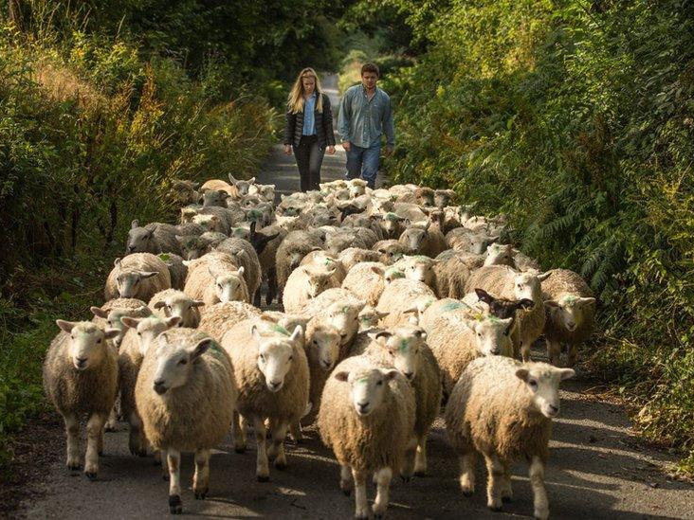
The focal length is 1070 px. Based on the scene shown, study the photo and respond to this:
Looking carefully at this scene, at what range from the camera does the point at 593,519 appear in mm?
7225

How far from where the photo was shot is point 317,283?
11014 millimetres

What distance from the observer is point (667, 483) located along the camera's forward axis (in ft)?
26.1

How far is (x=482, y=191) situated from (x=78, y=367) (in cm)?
1011

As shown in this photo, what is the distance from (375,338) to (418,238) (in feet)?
18.7

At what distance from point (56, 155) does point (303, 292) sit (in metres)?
3.45

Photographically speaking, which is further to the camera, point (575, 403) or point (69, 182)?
point (69, 182)

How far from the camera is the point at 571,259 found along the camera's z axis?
12243 millimetres

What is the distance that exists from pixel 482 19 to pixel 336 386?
20641 millimetres

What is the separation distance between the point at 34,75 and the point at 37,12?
12.9ft

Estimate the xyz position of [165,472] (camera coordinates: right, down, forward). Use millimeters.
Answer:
(-1310, 1532, 7730)

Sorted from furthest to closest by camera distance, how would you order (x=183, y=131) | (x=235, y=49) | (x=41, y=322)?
1. (x=235, y=49)
2. (x=183, y=131)
3. (x=41, y=322)

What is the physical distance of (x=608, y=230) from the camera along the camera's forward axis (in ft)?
38.1

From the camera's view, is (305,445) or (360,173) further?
(360,173)

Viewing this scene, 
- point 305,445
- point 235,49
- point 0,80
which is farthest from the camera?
point 235,49

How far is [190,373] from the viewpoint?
7.40 metres

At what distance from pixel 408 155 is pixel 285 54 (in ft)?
51.4

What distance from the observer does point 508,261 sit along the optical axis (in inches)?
490

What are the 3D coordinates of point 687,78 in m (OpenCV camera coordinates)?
(3.55, -1.90, 11.19)

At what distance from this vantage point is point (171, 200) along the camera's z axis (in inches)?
685

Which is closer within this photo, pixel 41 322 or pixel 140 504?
pixel 140 504

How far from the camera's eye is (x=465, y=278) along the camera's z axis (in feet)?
40.5

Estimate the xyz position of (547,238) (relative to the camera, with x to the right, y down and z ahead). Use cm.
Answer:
(234, -25, 1251)
